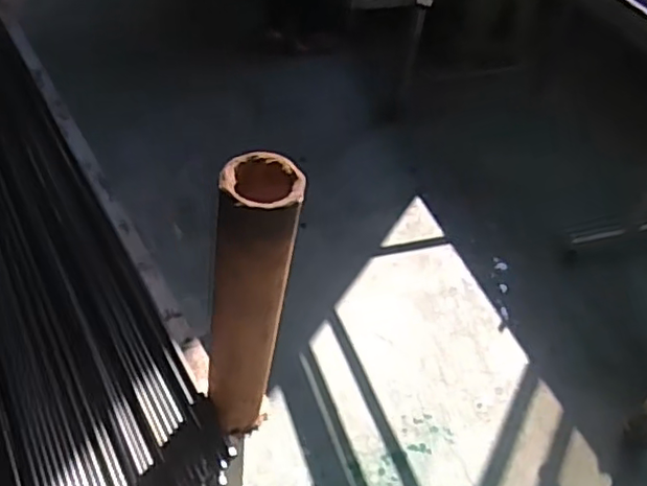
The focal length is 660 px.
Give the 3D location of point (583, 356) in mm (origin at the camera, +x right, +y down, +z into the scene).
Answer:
(709, 312, 1877)

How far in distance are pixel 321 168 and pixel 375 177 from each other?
0.207 metres

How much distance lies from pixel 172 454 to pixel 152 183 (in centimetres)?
157.1

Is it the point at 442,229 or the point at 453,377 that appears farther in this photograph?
the point at 442,229

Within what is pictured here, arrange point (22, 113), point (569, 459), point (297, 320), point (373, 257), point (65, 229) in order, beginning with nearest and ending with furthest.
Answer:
point (65, 229) → point (22, 113) → point (569, 459) → point (297, 320) → point (373, 257)

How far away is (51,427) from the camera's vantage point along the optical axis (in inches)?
38.35

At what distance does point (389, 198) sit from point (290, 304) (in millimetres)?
693

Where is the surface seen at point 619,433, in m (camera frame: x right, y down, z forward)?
(0.777, 0.503, 1.820)

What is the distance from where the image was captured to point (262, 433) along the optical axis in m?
1.675

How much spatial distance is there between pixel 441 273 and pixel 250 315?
141.1 cm

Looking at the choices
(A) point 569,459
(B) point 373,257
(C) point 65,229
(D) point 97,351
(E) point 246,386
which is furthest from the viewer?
(B) point 373,257

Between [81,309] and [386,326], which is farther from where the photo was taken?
[386,326]

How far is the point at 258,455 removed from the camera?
1.654m

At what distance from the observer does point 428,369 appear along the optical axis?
6.224 feet

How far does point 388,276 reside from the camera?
214.0cm

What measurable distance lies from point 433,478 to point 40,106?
1.329m

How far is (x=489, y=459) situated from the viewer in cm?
168.6

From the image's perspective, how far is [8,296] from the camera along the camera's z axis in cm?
114.0

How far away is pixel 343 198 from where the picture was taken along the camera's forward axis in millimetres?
2331

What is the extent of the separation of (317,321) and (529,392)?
2.013 feet

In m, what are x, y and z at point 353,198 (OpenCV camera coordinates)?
(0.105, -0.159, 2.338)

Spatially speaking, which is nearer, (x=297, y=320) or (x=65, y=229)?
(x=65, y=229)

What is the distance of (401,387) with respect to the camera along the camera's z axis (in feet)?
5.988
